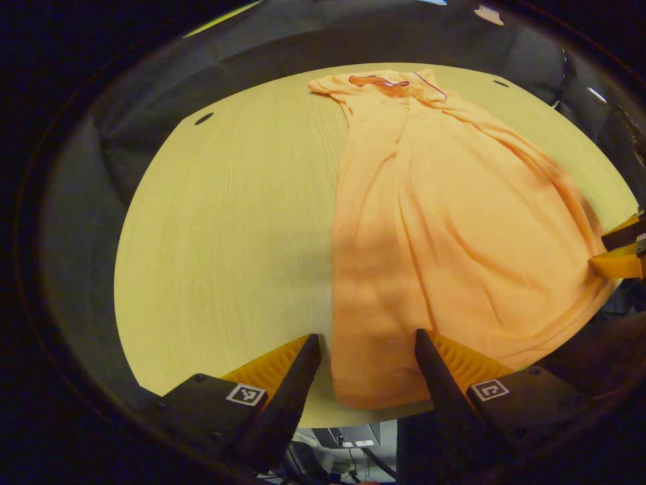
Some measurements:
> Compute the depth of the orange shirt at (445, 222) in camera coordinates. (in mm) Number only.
155
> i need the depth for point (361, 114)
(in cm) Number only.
24.3
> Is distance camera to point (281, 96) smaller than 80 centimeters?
Yes.
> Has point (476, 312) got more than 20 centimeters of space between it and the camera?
No.
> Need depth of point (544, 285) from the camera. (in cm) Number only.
10.8
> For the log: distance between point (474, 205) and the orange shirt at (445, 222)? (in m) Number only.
0.040
